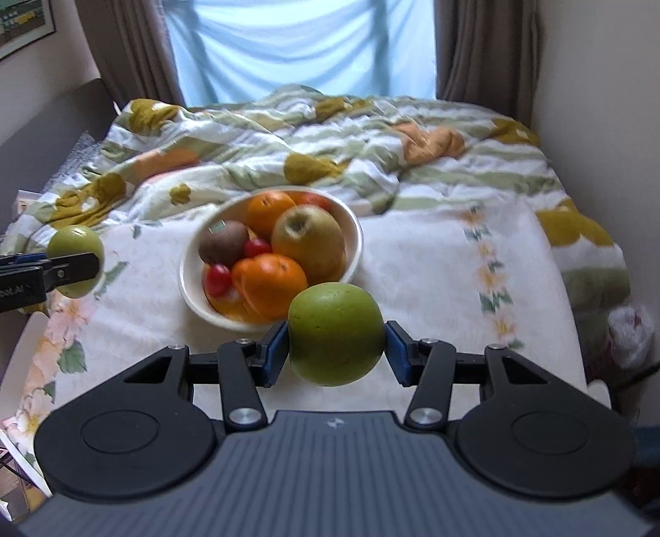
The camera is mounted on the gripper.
Does the camera see the yellowish apple at x=309, y=240 at a greater distance than the surface at x=280, y=47? Return a boolean.
False
Quick one: depth of the surface at x=180, y=82? I need it in metres. Digits only.
1.279
Find the depth of the pale floral sheet at x=433, y=269. I need it in metres. Digits only.
0.309
Report the depth value at the kiwi at x=223, y=242. I need it in metres. Digits only.
0.304
What's the camera depth reading for the surface at x=521, y=135? I need it in metres. Digits only.
0.849
Estimate the camera's range to the surface at x=497, y=179. I need it in metres. Digits only.
0.695
